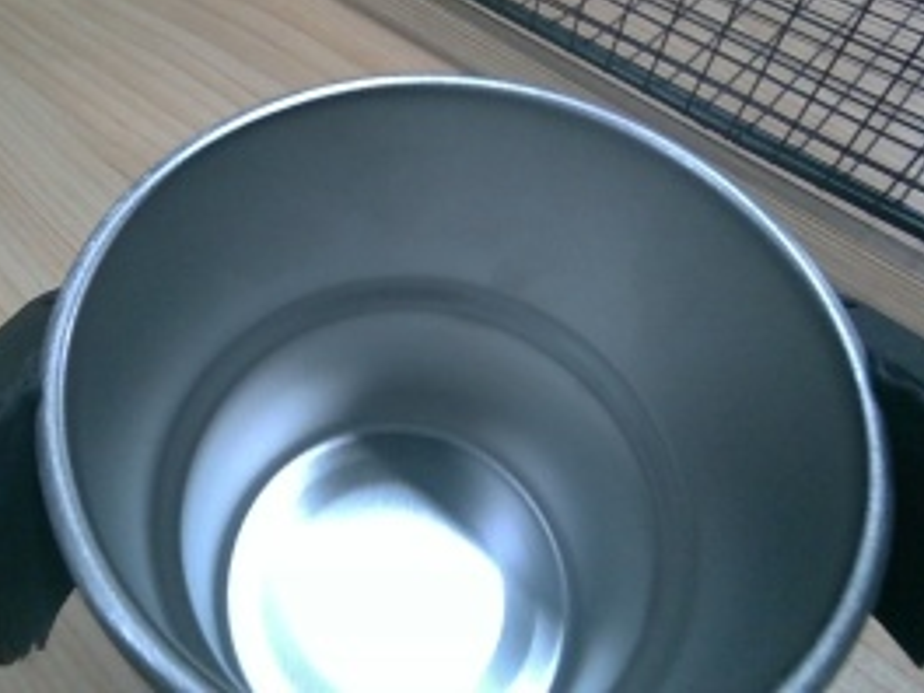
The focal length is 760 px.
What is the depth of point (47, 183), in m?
0.20
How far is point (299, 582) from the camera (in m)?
0.11
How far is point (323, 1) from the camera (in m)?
0.25
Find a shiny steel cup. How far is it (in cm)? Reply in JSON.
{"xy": [460, 421], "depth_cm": 12.0}
